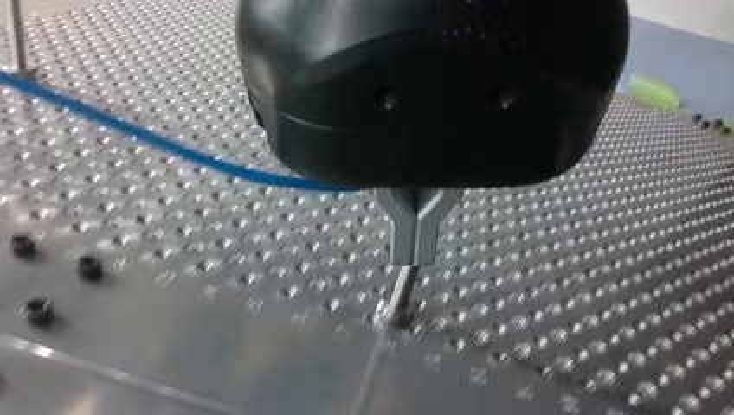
Find the depth of pixel (x=279, y=282). [cm] Digits only. -> 24.4
Please report the distance between the lens and pixel (x=544, y=306). [cm] Digits only. -> 27.8
For this image, is pixel (x=554, y=215) less than 20 cm away from the camera? -> no
How far is pixel (x=544, y=306) to pixel (x=82, y=132), in cm? Digits only. -> 28.3
Estimate the camera's range to pixel (x=82, y=132). [cm] Digits only. -> 31.4
How much more remote from the camera is pixel (x=125, y=57) than pixel (x=338, y=222), in cm? Digits only. -> 12.5
